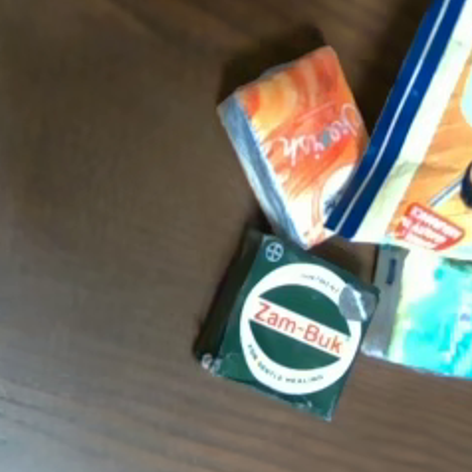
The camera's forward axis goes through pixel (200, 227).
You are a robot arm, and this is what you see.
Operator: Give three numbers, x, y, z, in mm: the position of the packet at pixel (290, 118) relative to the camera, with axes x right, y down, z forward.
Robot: (37, -45, 265)
